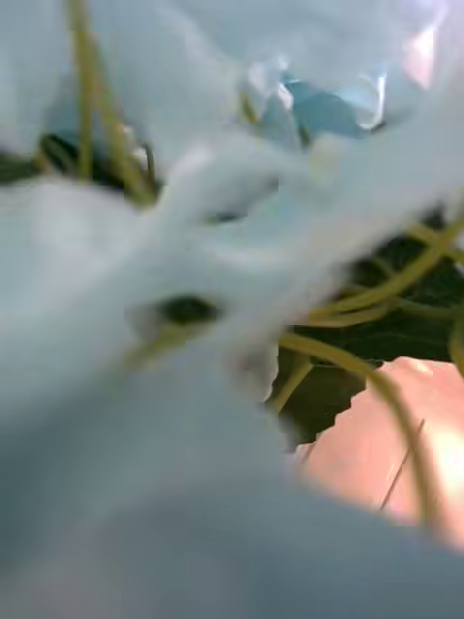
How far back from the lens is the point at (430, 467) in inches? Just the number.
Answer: 8.3
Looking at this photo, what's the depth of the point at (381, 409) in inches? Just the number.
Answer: 8.7
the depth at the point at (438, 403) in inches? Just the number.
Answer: 8.8
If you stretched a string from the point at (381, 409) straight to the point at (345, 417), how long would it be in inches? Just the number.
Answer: 0.9
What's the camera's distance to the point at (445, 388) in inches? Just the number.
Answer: 8.8
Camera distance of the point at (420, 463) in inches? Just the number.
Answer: 8.3
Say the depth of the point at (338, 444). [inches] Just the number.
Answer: 8.4
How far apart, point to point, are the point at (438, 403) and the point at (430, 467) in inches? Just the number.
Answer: 1.5
